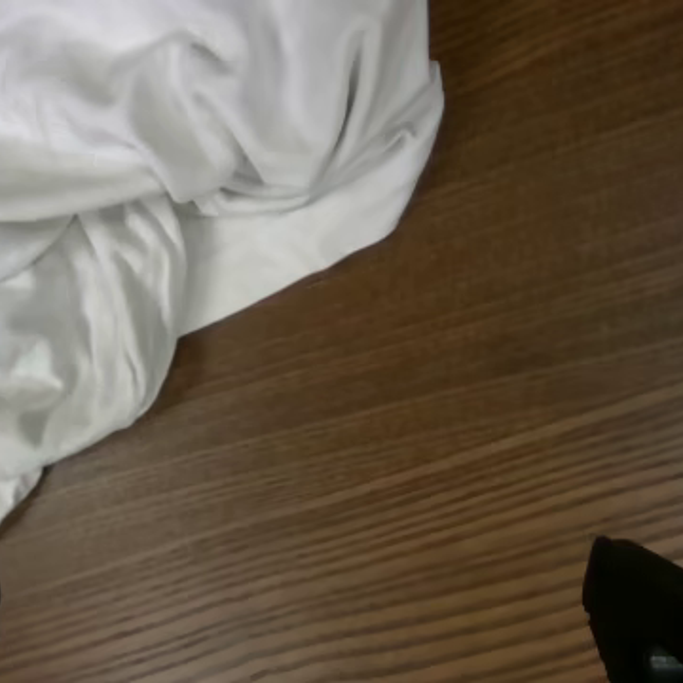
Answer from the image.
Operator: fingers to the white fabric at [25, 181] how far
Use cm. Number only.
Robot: 19.5
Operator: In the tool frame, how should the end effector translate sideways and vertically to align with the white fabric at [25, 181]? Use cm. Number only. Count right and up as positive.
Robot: -10.5, 3.0
